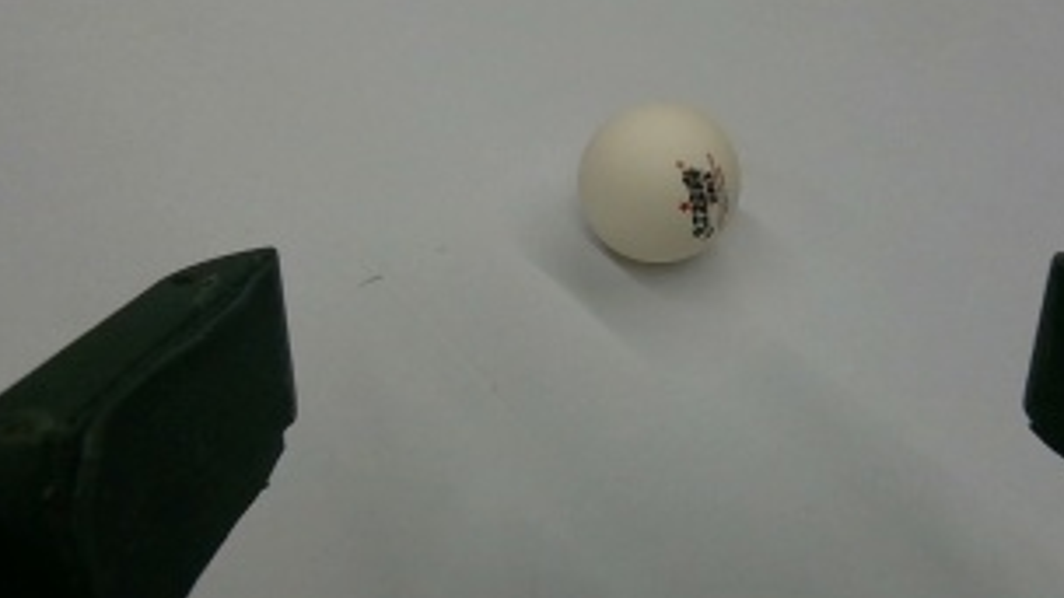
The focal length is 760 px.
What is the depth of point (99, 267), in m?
0.17
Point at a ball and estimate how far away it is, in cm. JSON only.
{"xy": [659, 183], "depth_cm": 16.9}
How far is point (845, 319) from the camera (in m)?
0.19
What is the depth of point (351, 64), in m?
0.24
